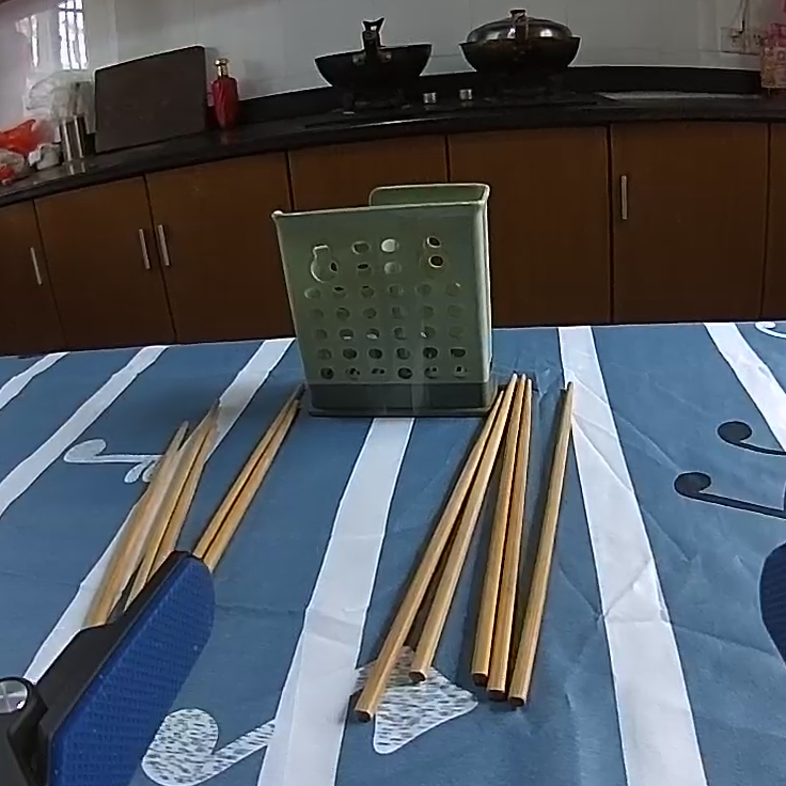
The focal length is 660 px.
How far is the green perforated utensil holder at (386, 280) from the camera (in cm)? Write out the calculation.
Real size ≈ 12.8 cm
Opposite edges: (291, 303), (489, 298)
Size in pixels = √((489 - 291)² + (303 - 298)²) = 198 px
Distance = focal length · real size / size in pixels = 660 · 12.8 / 198 = 42.7 cm
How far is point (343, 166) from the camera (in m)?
1.444
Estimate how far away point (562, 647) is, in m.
0.250
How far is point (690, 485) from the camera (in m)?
0.344
